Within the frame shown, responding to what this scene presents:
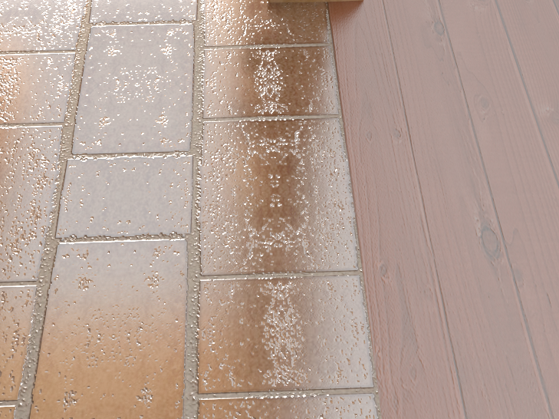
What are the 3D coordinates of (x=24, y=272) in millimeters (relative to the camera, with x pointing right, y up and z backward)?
(-655, -160, -1736)

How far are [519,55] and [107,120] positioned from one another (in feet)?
4.30

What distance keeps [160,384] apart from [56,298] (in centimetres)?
35

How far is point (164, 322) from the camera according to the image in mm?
1673

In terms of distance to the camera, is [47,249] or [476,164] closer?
[47,249]

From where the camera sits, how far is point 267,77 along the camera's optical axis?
210 centimetres

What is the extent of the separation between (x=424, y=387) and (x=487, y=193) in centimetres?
59

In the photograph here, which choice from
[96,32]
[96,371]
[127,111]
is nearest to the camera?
[96,371]

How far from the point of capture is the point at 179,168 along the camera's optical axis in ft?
6.29

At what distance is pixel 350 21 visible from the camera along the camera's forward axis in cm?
224

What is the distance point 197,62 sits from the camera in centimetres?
214

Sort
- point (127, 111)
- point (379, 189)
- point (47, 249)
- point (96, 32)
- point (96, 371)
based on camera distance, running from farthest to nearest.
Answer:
point (96, 32) > point (127, 111) > point (379, 189) > point (47, 249) > point (96, 371)

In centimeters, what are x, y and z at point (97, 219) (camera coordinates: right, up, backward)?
(-49, -3, -182)

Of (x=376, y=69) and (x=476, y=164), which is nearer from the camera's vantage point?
(x=476, y=164)

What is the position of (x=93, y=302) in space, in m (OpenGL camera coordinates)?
(-0.46, -0.23, -1.70)

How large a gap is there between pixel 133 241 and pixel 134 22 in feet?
2.74

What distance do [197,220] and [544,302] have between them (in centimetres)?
91

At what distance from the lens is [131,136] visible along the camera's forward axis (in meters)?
1.97

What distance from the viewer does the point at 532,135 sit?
2.00m

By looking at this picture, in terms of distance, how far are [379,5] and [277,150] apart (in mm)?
709

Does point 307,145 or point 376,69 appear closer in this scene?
point 307,145

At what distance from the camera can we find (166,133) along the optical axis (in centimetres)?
198

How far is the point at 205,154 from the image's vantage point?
1.94 meters
